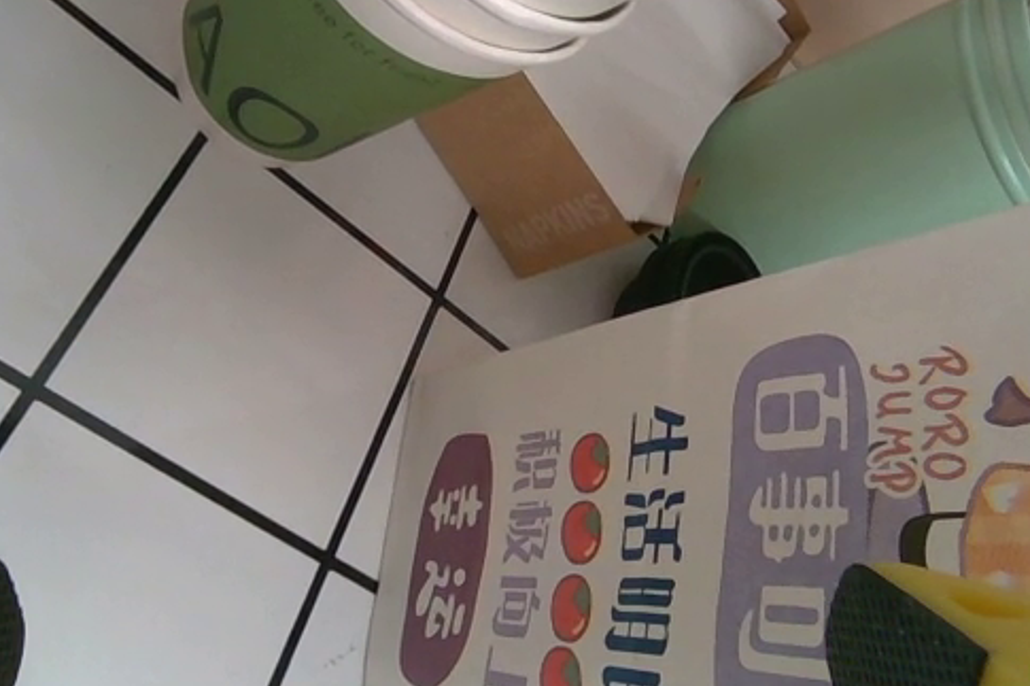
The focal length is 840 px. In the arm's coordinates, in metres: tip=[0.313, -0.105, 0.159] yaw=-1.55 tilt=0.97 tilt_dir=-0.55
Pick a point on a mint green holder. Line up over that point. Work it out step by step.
Mint green holder: pixel (929, 130)
Spot straight below the gripper: (47, 578)
Gap right in the picture: about 0.256 m
Gap up in the picture: about 0.155 m
Picture right, in the arm's axes = (cos(yaw), sin(yaw)) = (cos(-1.55), sin(-1.55)) = (0.021, -1.000)
Picture up, in the arm's axes = (-sin(yaw), cos(yaw)) = (1.000, 0.021)
Move = gap right * picture right + gap up * picture up = 0.256 * (0.021, -1.000) + 0.155 * (1.000, 0.021) = (0.160, -0.253) m
Goal = tip + move = (0.313, -0.105) + (0.160, -0.253) = (0.473, -0.358) m
Length of the move = sqrt(0.160^2 + (-0.253)^2) = 0.299 m
Lined up to begin with (within 0.02 m)? 0.299 >= 0.02, so no
